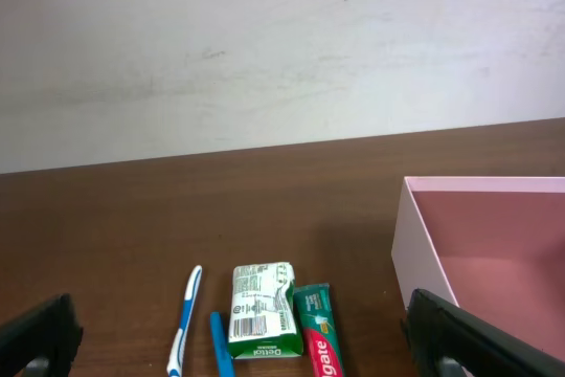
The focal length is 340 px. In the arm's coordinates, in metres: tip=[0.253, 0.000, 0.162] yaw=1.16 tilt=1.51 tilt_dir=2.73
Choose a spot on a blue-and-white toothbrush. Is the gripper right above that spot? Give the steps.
Blue-and-white toothbrush: at (188, 300)
Going straight down, the gripper lands: below the picture
Error right in the picture ~ -0.066 m
Error up in the picture ~ 0.154 m
Picture right, in the arm's axes = (cos(yaw), sin(yaw)) = (cos(1.16), sin(1.16)) = (0.399, 0.917)
Picture up, in the arm's axes = (-sin(yaw), cos(yaw)) = (-0.917, 0.399)
Move = error right * picture right + error up * picture up = -0.066 * (0.399, 0.917) + 0.154 * (-0.917, 0.399) = (-0.168, 0.001) m
Target = tip + move = (0.253, 0.000) + (-0.168, 0.001) = (0.085, 0.001) m
Distance to move = sqrt((-0.168)**2 + 0.001**2) = 0.168 m
Lined up (within 0.02 m)? 0.168 >= 0.02, so no
